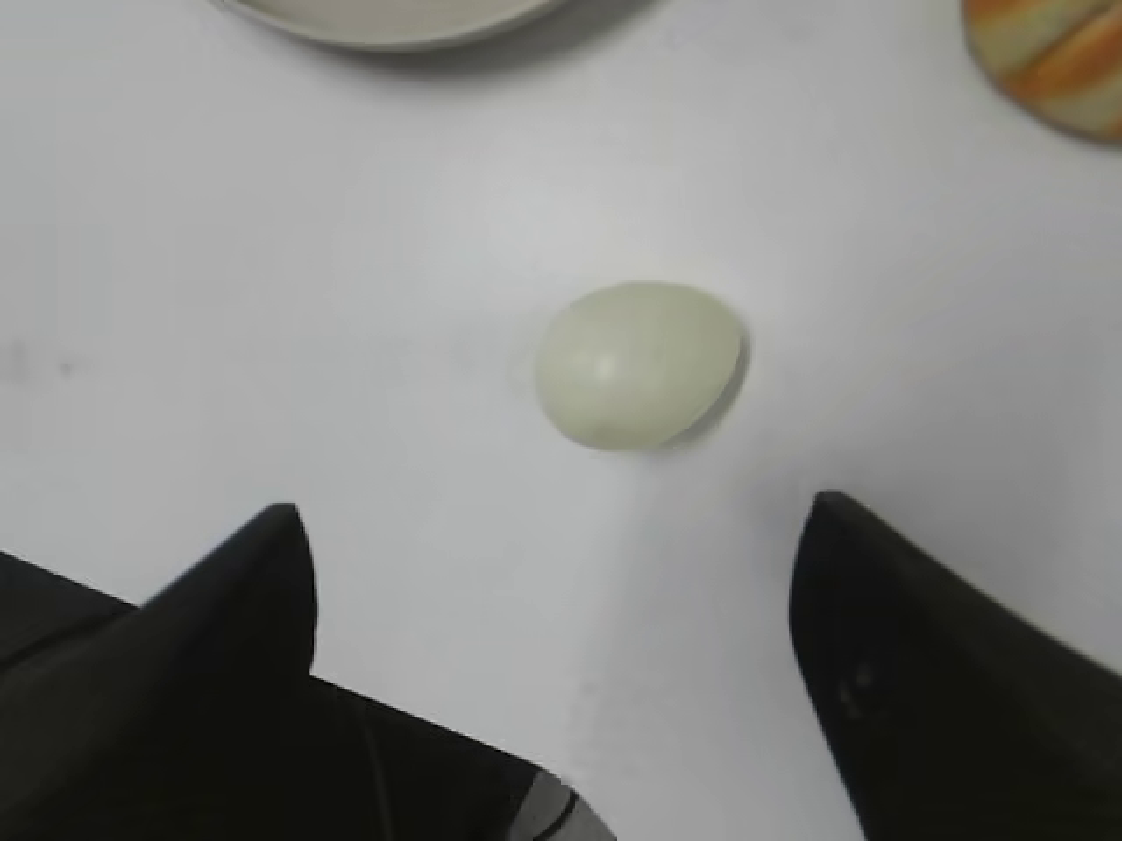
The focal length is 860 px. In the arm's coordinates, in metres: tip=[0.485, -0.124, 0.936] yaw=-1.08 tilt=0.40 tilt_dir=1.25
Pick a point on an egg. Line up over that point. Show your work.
Egg: at (635, 365)
Where the gripper would land: (669, 426)
Error right in the picture ~ -0.009 m
Error up in the picture ~ 0.016 m
Picture right, in the arm's axes = (cos(yaw), sin(yaw)) = (cos(-1.08), sin(-1.08)) = (0.471, -0.882)
Picture up, in the arm's axes = (-sin(yaw), cos(yaw)) = (0.882, 0.471)
Move = error right * picture right + error up * picture up = -0.009 * (0.471, -0.882) + 0.016 * (0.882, 0.471) = (0.010, 0.015) m
Goal = tip + move = (0.485, -0.124) + (0.010, 0.015) = (0.495, -0.109) m
Length of the move = sqrt(0.010**2 + 0.015**2) = 0.018 m
Lined up before moving (within 0.02 m)? 0.018 < 0.02, so yes
